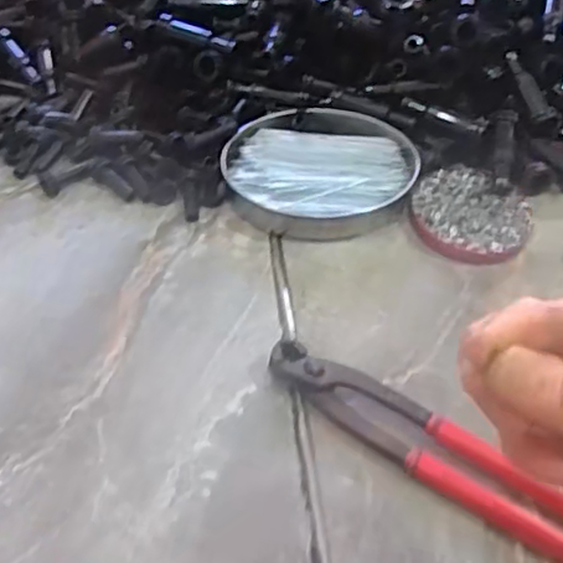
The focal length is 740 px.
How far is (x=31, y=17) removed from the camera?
60.1cm

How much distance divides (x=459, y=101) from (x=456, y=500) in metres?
0.32

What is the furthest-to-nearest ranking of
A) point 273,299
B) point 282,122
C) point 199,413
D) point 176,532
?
1. point 282,122
2. point 273,299
3. point 199,413
4. point 176,532

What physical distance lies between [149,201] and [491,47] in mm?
287

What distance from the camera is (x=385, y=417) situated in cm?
41.9

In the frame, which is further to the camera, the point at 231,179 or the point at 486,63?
the point at 486,63

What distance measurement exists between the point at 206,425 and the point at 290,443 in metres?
0.05

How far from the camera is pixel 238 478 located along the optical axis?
15.71 inches

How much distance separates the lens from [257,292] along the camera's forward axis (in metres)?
0.48

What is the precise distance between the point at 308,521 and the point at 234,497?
3.9 cm

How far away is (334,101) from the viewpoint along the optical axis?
55.5cm

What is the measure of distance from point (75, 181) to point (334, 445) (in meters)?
0.26

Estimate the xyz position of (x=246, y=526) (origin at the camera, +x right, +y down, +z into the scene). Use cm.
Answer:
(-1.9, 12.3, 38.5)

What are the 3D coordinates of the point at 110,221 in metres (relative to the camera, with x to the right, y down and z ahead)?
(-0.119, -0.042, 0.509)

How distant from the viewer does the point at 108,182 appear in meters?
0.52

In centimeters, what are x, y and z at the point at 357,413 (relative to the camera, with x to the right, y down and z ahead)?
(4.2, 7.2, 42.2)

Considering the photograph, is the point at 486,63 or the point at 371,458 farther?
the point at 486,63

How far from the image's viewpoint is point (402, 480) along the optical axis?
0.41 m

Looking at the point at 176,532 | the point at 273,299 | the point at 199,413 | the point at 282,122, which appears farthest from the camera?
the point at 282,122

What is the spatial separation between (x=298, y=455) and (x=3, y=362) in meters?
0.18

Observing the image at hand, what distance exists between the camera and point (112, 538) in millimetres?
372

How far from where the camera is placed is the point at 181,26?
0.57 meters

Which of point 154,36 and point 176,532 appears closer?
point 176,532
